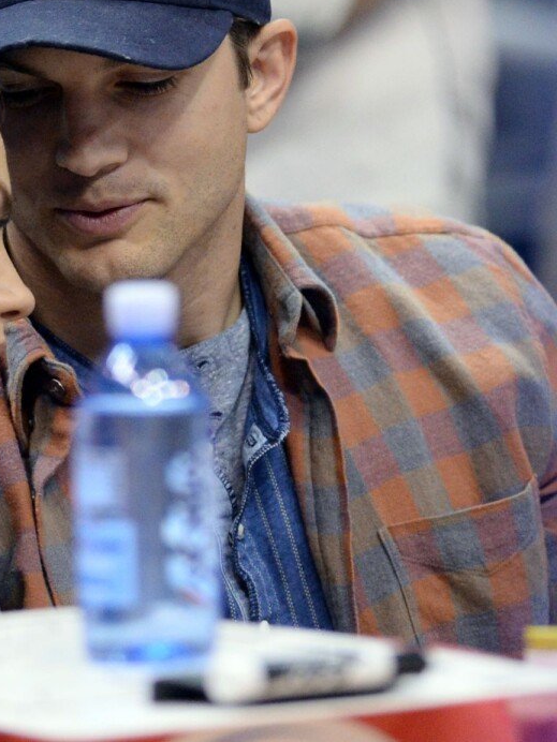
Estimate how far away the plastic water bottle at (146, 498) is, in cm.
436.3
